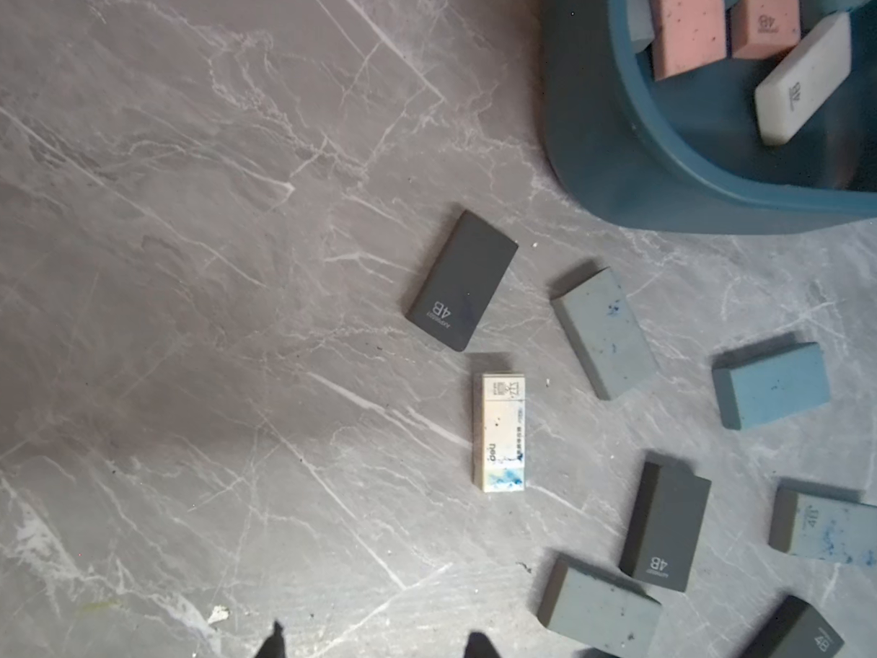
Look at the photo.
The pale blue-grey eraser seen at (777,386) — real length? 4.7 cm
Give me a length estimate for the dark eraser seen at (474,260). 4.6 cm
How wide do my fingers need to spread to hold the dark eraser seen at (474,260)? 2.4 cm
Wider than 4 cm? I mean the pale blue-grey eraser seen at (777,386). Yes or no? no
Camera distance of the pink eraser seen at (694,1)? 18.5 cm
